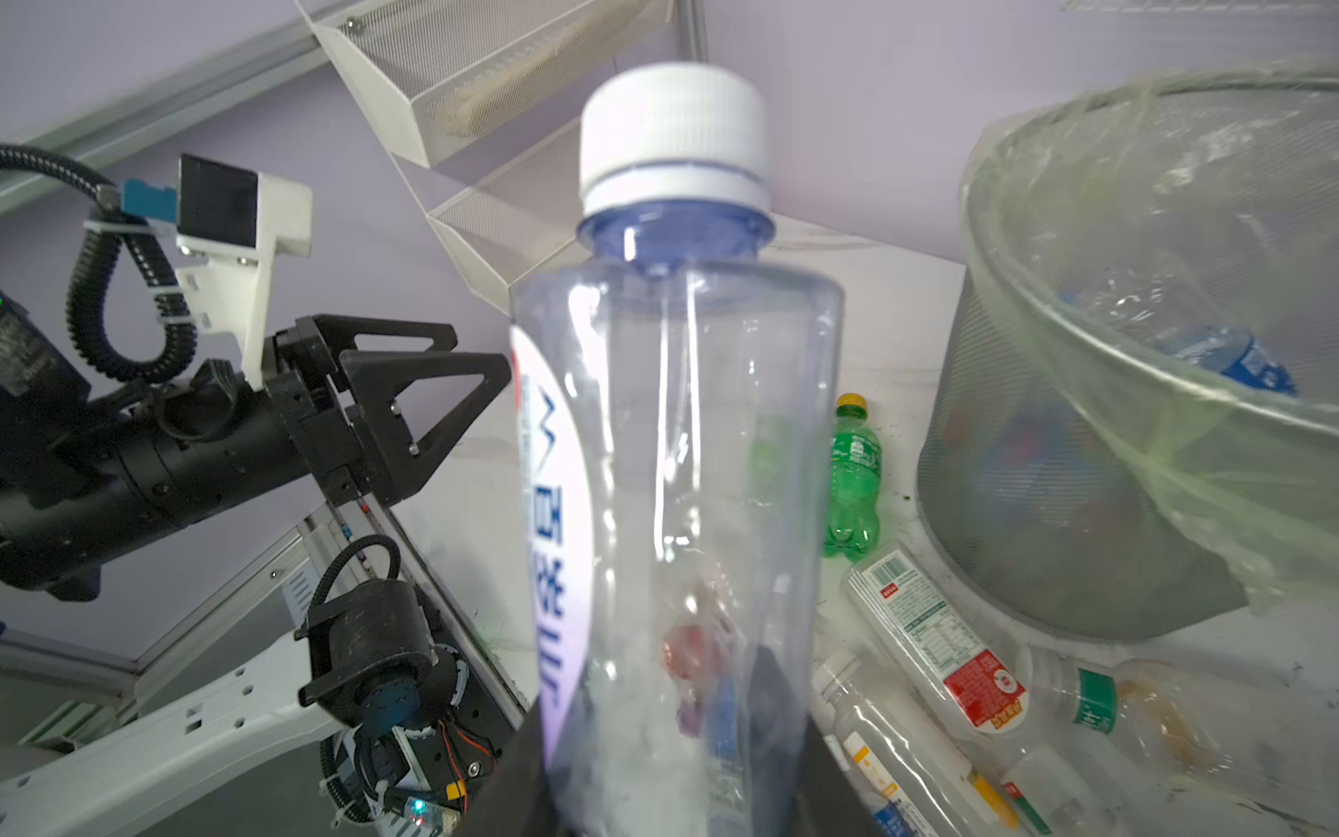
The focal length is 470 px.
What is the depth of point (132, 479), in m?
0.197
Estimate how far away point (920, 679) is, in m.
0.331
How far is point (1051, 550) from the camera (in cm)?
30.3
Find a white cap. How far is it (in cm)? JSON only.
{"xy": [676, 114], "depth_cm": 6.3}
